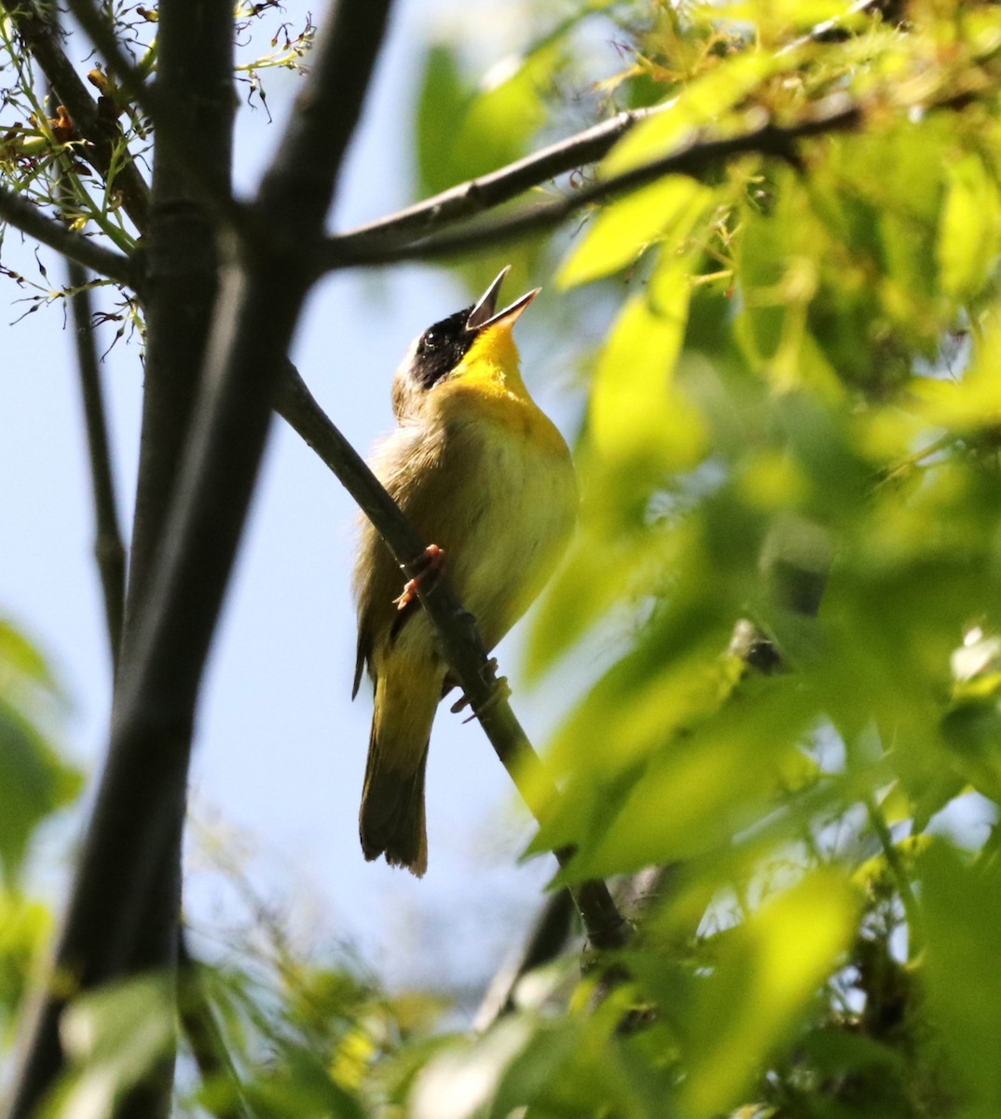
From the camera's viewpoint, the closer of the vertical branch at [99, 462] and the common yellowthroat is the vertical branch.
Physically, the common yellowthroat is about 0.141 m in length.
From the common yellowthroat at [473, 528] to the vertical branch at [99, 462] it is 0.122 m.
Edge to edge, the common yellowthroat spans 0.046 m.
